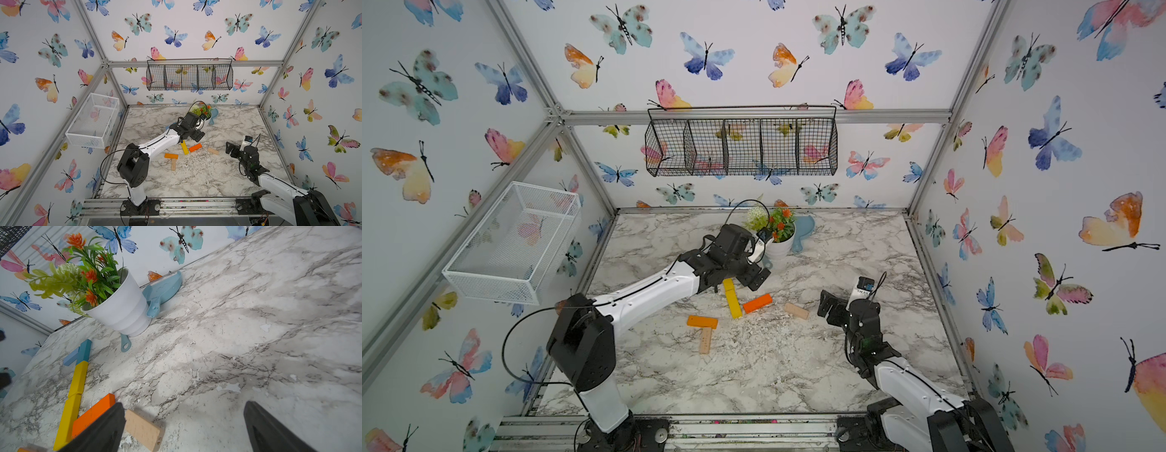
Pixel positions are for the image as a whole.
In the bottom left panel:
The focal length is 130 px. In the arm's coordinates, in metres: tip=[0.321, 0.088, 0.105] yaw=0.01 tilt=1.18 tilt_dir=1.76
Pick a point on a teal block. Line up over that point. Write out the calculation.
Teal block: at (84, 351)
Where the gripper would land: (212, 426)
Offset right in the picture ≈ -0.356 m
Offset up in the picture ≈ 0.189 m
Picture right, in the arm's axes = (cos(yaw), sin(yaw)) = (cos(0.01), sin(0.01)) = (1.000, 0.010)
Picture up, in the arm's axes = (-sin(yaw), cos(yaw)) = (-0.010, 1.000)
Move = offset right × picture right + offset up × picture up = -0.356 × (1.000, 0.010) + 0.189 × (-0.010, 1.000) = (-0.358, 0.185) m
Goal = tip + move = (0.321, 0.088) + (-0.358, 0.185) = (-0.037, 0.273) m
Distance to move = √((-0.358)² + 0.185²) = 0.403 m
Lined up to begin with (within 0.02 m)? 0.403 ≥ 0.02, so no
